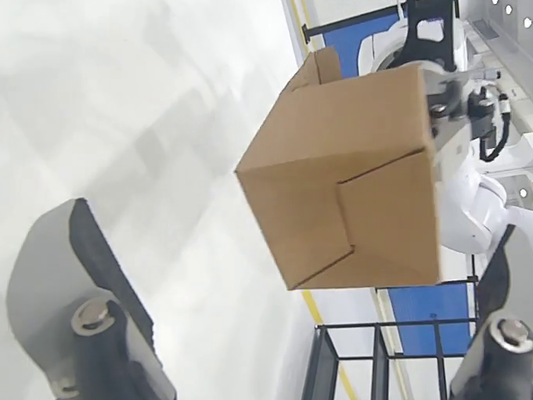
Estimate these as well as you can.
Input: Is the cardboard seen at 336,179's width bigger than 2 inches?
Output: Yes
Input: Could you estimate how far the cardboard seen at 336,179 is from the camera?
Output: 15.4 centimeters
